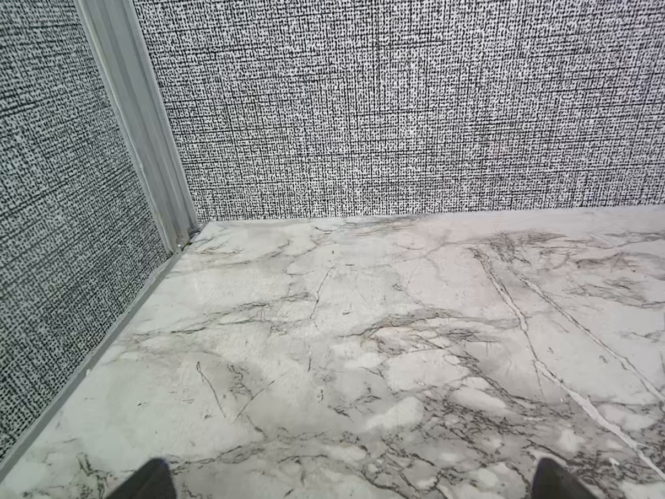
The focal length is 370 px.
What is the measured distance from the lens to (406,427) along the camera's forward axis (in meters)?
0.229

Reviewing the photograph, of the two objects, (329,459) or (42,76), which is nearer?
(329,459)

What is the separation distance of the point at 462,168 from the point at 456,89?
0.298ft

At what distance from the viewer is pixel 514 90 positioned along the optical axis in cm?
43.7

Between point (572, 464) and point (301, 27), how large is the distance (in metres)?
0.450

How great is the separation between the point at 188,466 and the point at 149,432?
0.043 metres

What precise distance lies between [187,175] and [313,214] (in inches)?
7.18

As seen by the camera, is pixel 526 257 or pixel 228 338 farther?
pixel 526 257

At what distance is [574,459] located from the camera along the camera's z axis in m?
0.202

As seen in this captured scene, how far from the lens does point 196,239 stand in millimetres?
470

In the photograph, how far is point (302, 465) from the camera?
8.52 inches

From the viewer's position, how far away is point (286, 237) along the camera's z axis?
45.0 centimetres

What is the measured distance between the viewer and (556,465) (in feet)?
0.266

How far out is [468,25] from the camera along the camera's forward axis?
41.4 cm

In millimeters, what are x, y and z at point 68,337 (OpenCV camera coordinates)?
(-259, 82, 369)

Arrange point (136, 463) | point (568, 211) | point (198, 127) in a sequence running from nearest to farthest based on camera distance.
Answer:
point (136, 463) → point (568, 211) → point (198, 127)

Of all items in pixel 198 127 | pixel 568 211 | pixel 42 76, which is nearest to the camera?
pixel 42 76

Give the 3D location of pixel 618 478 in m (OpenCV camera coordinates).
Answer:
(0.157, 0.117, 0.190)

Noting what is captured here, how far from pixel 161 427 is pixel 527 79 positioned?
48.9cm

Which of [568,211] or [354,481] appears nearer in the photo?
[354,481]

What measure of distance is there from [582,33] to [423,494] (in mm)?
463

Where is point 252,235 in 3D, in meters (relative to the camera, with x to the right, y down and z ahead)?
(-0.097, -0.015, 0.461)

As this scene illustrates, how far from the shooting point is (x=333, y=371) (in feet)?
0.897
